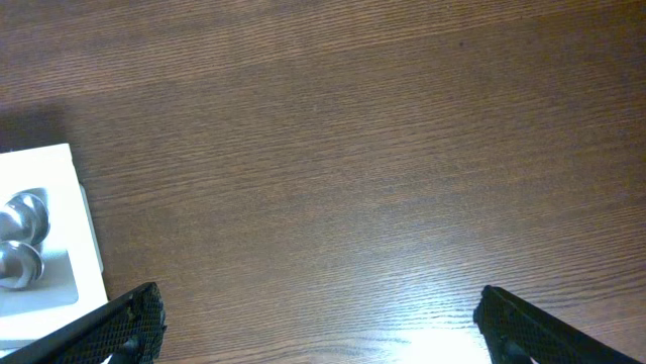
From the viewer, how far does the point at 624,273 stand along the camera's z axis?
12.16 inches

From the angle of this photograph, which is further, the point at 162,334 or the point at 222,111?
the point at 222,111

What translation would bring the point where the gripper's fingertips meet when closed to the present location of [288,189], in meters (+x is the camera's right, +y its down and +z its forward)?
(-0.028, -0.027, 0.197)

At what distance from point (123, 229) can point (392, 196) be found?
0.788ft

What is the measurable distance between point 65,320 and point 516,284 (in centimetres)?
38.2

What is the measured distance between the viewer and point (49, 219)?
0.260 metres

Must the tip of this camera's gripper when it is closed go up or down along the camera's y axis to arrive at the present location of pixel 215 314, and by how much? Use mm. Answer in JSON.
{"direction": "down", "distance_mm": 86}

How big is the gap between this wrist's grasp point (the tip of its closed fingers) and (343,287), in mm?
213

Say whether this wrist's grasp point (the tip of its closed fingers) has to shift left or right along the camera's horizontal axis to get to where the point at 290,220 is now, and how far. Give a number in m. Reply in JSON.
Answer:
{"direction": "left", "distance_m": 0.026}

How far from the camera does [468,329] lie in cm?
30.4

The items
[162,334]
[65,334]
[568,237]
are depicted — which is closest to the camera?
[65,334]

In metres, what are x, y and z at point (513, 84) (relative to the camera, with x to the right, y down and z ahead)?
(0.177, -0.088, 0.297)

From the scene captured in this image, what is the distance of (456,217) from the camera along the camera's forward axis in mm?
300

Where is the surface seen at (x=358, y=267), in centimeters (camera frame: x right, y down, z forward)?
(3.5, 7.9, 29.7)

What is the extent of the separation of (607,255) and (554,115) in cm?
14.2

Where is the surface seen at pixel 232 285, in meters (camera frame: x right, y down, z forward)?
(-0.078, 0.094, 0.293)

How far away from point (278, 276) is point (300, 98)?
0.160 m

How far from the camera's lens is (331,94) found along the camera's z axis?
0.290m

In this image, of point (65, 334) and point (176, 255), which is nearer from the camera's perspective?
point (65, 334)

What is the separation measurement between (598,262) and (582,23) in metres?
0.222

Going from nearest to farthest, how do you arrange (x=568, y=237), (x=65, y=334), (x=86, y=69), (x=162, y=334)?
(x=65, y=334), (x=162, y=334), (x=86, y=69), (x=568, y=237)

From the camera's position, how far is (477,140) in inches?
11.72

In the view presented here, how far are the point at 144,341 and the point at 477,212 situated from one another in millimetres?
288

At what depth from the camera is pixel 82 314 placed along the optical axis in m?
0.244

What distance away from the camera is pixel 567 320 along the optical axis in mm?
308

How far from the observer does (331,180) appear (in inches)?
11.54
